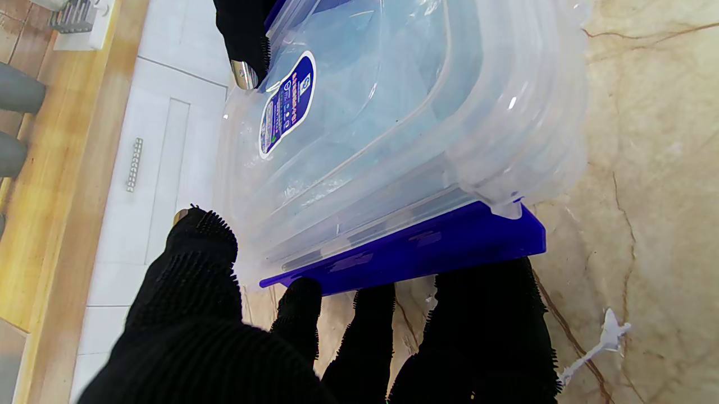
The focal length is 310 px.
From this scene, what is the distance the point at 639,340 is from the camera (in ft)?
0.321

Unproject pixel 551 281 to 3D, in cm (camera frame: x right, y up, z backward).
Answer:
(7.8, -2.7, -11.9)

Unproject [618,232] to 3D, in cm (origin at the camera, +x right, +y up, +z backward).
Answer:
(9.4, -0.7, -10.7)

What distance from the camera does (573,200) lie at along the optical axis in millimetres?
120

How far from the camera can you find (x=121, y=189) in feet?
1.270

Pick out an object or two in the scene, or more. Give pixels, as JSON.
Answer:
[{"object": "blue latch", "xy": [416, 255]}]

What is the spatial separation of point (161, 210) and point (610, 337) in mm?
462

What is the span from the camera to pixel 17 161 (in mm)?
323

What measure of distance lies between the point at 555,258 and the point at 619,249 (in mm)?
20

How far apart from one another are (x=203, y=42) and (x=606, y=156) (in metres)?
0.589

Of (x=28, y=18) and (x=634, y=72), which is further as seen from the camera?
(x=28, y=18)

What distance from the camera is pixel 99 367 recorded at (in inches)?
12.89

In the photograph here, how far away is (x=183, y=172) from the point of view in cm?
44.1

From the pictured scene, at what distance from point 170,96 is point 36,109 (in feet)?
0.504

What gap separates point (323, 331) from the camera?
0.212 m

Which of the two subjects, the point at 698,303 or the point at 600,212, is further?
the point at 600,212

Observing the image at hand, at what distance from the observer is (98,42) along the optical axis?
1.350 feet
